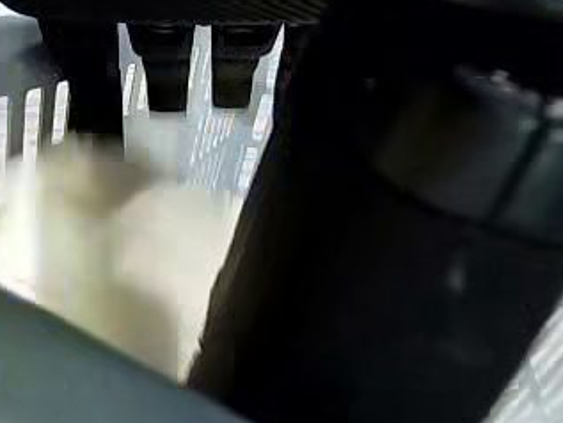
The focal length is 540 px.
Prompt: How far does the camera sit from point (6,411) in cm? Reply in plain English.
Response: The estimated depth of point (6,411) from the camera is 5.3 cm.

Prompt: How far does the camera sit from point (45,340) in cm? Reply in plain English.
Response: The estimated depth of point (45,340) from the camera is 6.0 cm.

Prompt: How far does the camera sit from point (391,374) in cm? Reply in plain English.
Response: The estimated depth of point (391,374) from the camera is 5.7 cm.

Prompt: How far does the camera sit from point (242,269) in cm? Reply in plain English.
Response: The estimated depth of point (242,269) from the camera is 6.4 cm.

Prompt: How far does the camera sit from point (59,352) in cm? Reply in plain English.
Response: The estimated depth of point (59,352) from the camera is 5.9 cm.

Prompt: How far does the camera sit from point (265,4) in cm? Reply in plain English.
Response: The estimated depth of point (265,4) from the camera is 7.1 cm.

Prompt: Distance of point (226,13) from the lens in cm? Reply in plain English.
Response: Point (226,13) sits 7.5 cm from the camera.

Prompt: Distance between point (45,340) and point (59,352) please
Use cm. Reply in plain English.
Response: The straight-line distance between point (45,340) and point (59,352) is 0.2 cm.

